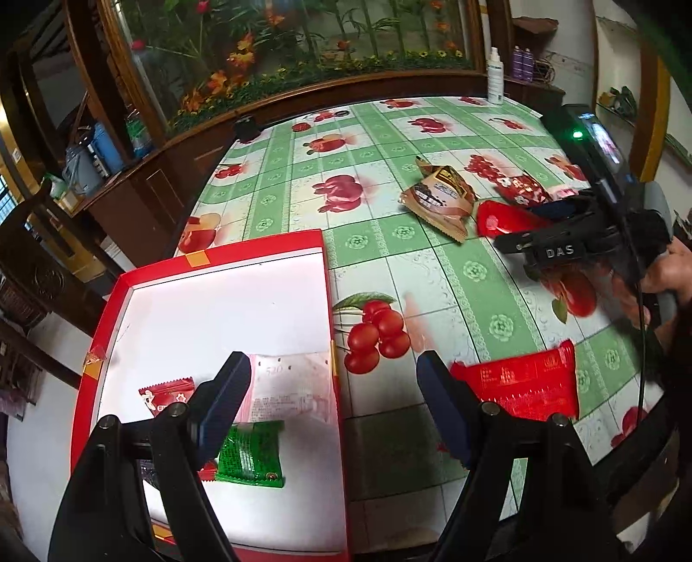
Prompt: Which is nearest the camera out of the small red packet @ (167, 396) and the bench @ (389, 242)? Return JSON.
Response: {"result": "small red packet"}

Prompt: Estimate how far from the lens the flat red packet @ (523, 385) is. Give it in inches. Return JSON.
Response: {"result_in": 5.2}

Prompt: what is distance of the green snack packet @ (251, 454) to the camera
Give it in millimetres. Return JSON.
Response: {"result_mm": 138}

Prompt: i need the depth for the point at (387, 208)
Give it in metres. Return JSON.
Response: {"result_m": 0.288}

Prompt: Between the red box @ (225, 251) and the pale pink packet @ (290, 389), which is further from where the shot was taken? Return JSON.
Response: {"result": "red box"}

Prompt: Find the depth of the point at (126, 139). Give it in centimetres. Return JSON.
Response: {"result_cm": 97.8}

